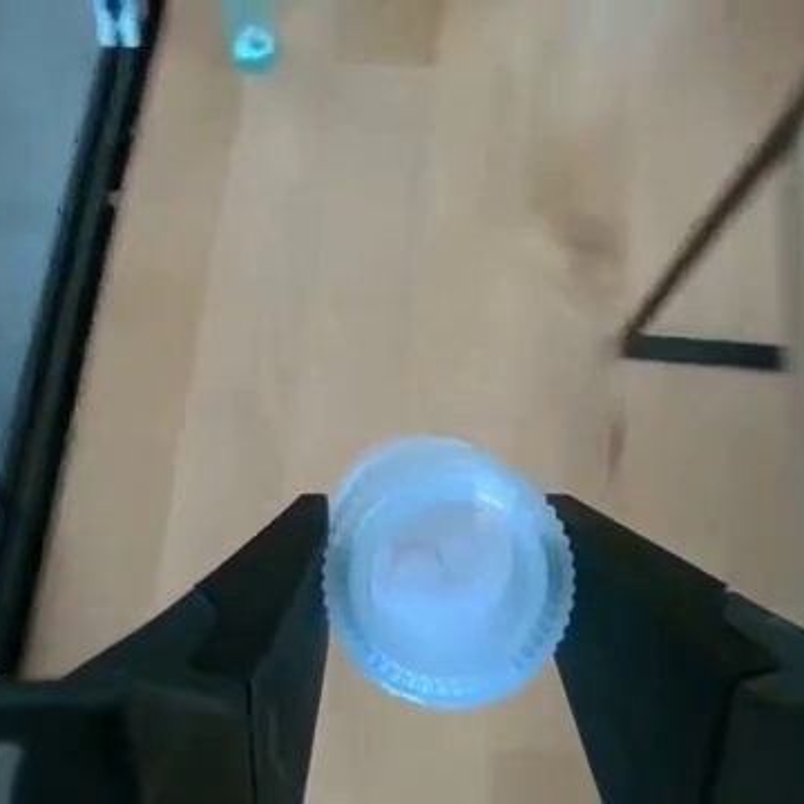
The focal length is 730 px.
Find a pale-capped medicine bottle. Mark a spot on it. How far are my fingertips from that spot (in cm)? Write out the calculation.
Where the fingertips would meet: at (433, 526), depth: about 10.9 cm
Pale-capped medicine bottle: at (445, 566), depth: about 8.9 cm
Forward = object depth - fingertip depth = 8.9 - 10.9 = -2.0 cm
Right of the fingertips: about 0.0 cm
Down from the fingertips: about 0.2 cm
Total distance = sqrt(forward^2 + right^2 + down^2) = sqrt((-2.0)^2 + 0.0^2 + 0.2^2) = 2.0 cm
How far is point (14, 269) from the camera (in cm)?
119.6
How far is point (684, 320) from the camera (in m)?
0.313
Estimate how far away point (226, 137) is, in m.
0.349
